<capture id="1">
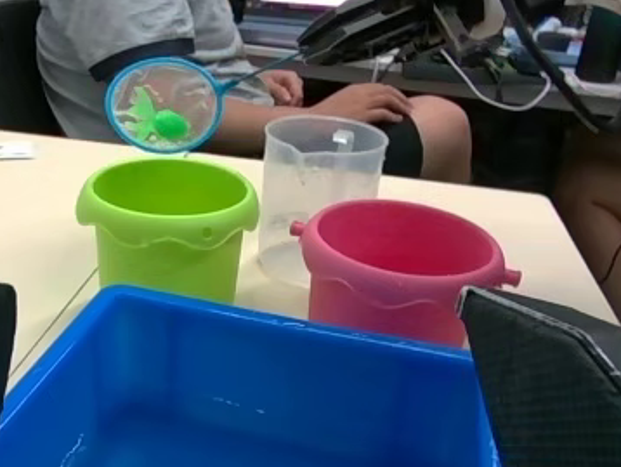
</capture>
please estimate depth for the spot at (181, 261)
About 418mm.

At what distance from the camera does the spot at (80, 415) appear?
About 312mm.

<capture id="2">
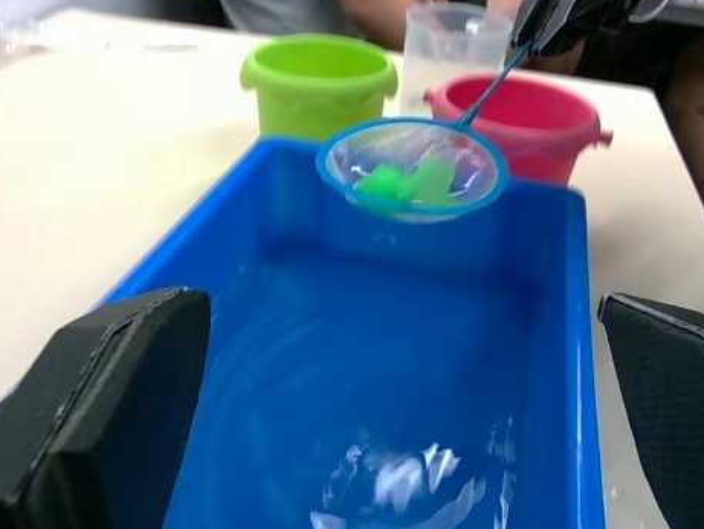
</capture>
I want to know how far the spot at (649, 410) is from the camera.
About 84mm.

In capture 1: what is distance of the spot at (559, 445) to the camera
About 77mm.

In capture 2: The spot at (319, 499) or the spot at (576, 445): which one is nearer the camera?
The spot at (576, 445).

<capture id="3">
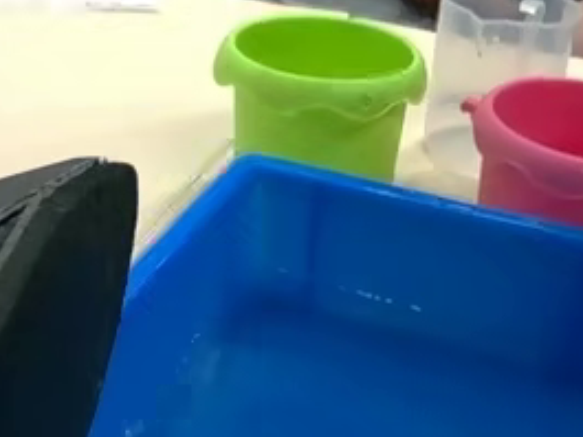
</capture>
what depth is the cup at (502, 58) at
About 526mm.

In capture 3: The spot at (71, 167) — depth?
About 87mm.

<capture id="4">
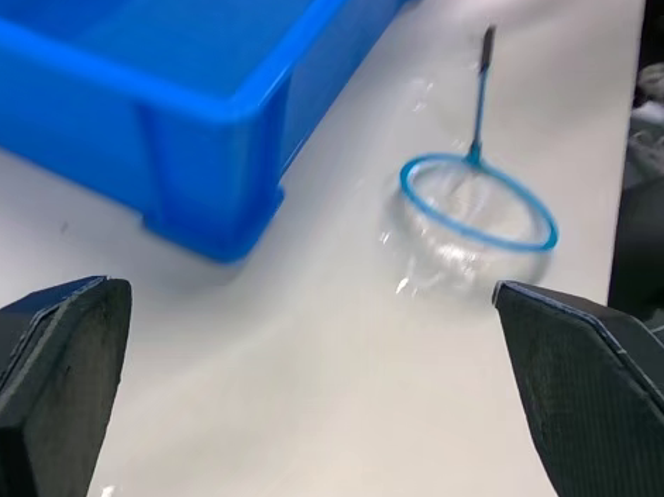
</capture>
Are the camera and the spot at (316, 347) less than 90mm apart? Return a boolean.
False

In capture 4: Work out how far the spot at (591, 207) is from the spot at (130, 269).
About 205mm.

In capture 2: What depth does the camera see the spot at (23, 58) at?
About 723mm.

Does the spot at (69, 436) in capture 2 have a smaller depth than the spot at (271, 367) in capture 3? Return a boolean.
True

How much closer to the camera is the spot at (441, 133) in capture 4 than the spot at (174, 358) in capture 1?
59mm.

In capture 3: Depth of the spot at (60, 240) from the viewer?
About 77mm.

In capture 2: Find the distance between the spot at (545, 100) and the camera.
About 463mm.

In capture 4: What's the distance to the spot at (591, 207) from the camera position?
About 259mm.

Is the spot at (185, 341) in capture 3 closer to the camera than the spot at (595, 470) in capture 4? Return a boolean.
False

